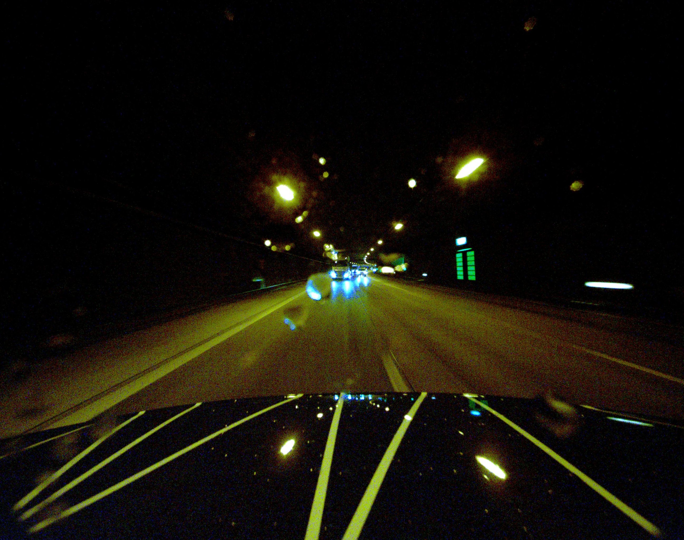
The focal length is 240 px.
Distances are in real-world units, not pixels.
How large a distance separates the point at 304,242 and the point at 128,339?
2133 cm

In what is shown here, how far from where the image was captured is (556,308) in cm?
888

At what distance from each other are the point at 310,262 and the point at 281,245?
63.6 feet

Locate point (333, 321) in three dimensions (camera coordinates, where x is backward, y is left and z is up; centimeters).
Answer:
(-771, 31, -157)

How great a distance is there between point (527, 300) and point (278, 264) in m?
20.1

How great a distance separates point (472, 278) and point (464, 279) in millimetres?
1356

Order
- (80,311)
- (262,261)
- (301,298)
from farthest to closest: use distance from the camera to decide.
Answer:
(262,261) → (301,298) → (80,311)

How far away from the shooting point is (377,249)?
149ft

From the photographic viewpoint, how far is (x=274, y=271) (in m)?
23.1

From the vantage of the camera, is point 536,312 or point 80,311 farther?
point 536,312

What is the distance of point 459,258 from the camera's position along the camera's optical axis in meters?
19.5

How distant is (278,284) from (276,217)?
440 inches

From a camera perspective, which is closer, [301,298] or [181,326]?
[181,326]

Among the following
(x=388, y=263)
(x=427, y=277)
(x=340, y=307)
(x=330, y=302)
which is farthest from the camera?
(x=388, y=263)

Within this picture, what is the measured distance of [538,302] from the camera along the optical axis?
33.5ft

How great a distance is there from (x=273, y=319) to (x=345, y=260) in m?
29.0

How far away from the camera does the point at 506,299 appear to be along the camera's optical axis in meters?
11.5

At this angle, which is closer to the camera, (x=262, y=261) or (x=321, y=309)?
(x=321, y=309)

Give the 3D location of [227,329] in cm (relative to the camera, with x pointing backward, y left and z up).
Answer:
(-704, 341, -166)

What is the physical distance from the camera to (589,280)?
9.19 m

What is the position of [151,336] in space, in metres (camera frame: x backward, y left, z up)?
(-6.52, 5.22, -1.72)

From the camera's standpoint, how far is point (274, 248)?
2321 cm

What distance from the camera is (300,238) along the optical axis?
23776 millimetres
